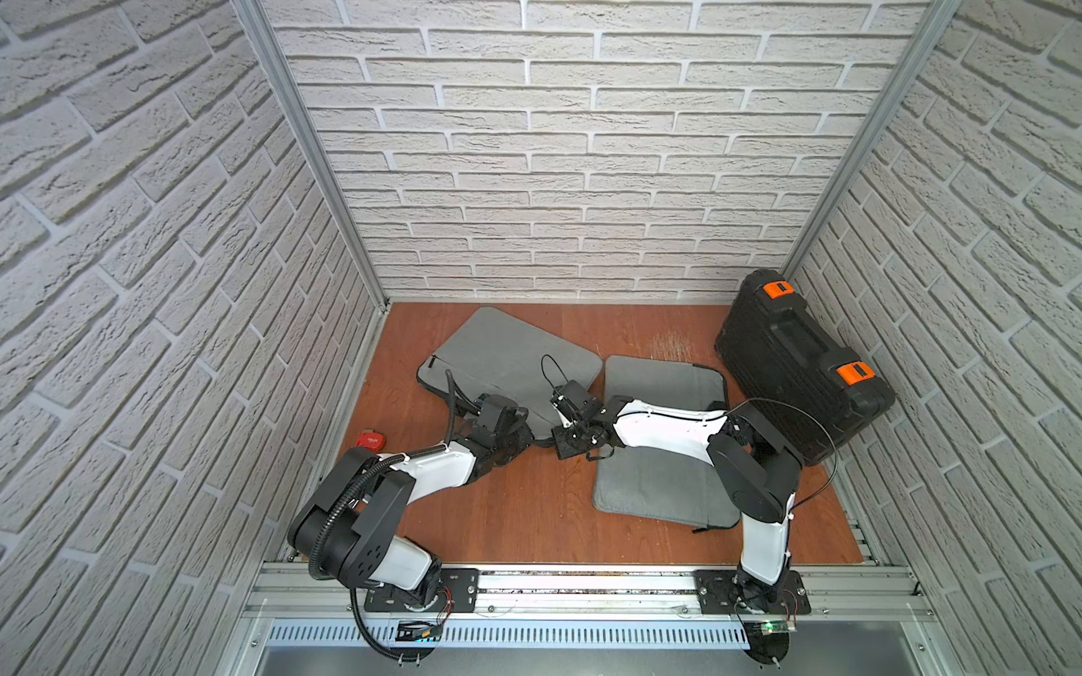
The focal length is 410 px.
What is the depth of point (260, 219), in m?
0.75
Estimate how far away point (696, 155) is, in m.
0.93
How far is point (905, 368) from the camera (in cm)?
78.4
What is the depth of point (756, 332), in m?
0.90
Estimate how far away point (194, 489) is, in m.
0.62
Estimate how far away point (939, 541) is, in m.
0.72
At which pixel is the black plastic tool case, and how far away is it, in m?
(774, 349), 0.877 m
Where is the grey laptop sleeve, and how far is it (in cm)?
(683, 489), 84.6 cm
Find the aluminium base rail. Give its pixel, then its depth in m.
(510, 592), 0.765 m
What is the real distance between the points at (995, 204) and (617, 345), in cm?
75.2
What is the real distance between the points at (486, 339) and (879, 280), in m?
0.91
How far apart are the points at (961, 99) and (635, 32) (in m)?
0.56
